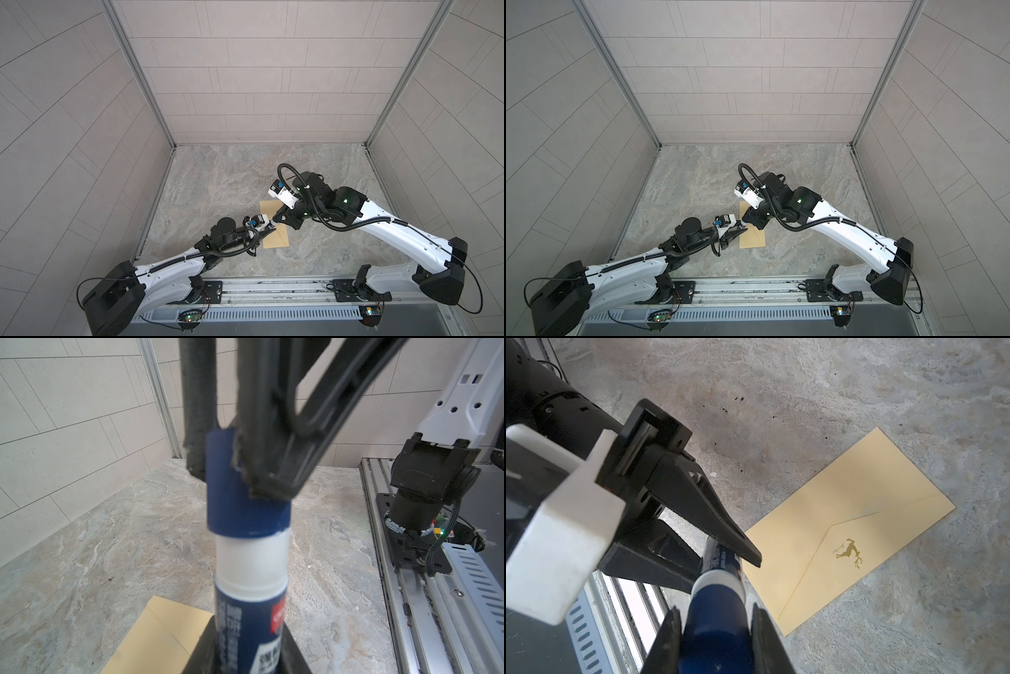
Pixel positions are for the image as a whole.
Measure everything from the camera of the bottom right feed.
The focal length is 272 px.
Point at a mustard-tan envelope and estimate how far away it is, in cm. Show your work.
Pixel: (848, 503)
Edge pixels: (755, 589), (917, 467)
Apparent span = sqrt((917 - 755)**2 + (589 - 467)**2) = 203 px
Real span ~ 22.1 cm
Distance = focal length * real span / apparent span = 272 * 22.1 / 203 = 29.6 cm
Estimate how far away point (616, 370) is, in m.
0.438
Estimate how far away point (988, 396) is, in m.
0.299
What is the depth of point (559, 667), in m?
0.352
